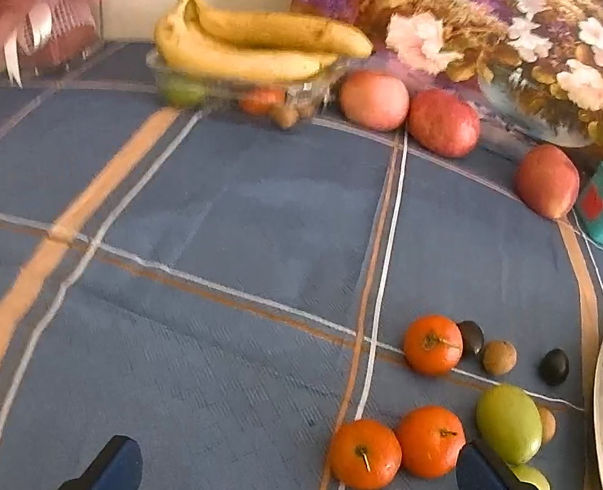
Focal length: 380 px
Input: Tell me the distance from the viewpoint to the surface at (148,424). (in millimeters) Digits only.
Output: 173
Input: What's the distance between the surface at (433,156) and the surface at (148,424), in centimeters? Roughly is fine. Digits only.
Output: 36
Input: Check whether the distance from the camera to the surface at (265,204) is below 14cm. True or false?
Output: false
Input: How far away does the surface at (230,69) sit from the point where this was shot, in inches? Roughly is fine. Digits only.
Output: 13
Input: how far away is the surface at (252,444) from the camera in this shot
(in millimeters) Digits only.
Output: 176
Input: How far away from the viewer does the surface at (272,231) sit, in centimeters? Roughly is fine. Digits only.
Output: 27
